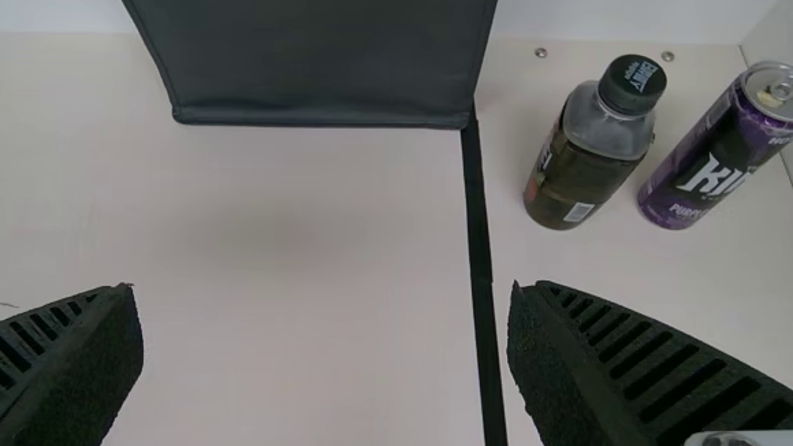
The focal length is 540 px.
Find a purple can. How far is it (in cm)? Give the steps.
Position in the image: (725, 147)
Edges: (699, 119), (752, 172)
Apparent span = √((752 − 699)² + (172 − 119)²) = 75 px
Physical span ≈ 5.6 cm
Depth = focal length × physical span ÷ apparent span = 540 × 5.6 ÷ 75 = 40.3 cm
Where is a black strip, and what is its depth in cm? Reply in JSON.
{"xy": [483, 278], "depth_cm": 47.4}
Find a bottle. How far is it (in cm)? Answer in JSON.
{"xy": [591, 144], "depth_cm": 38.6}
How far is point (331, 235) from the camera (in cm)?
49.0
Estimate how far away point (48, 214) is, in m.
0.497
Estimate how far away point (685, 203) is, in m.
0.456
